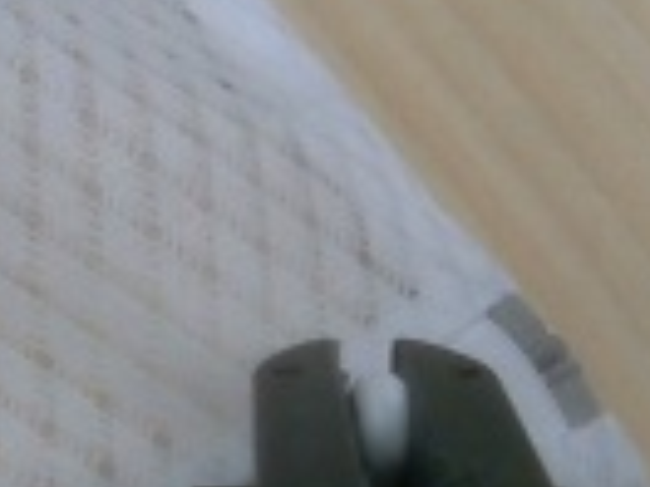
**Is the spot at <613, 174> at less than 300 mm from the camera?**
Yes

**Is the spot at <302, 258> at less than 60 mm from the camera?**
No

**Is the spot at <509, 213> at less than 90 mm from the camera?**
No

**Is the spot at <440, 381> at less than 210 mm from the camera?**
Yes

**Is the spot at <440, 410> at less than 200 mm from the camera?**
Yes

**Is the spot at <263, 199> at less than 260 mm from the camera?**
Yes

